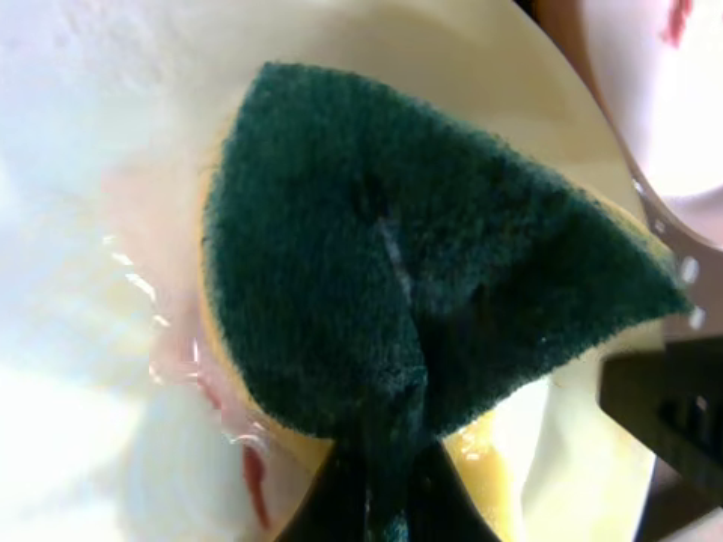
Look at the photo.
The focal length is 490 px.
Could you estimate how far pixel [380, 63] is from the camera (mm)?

93 millimetres

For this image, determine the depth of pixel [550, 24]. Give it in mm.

112 millimetres

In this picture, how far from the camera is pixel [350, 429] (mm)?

85 millimetres

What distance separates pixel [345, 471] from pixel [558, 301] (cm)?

4.4 centimetres

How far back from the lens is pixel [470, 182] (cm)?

8.3 centimetres

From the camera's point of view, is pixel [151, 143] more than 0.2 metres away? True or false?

false

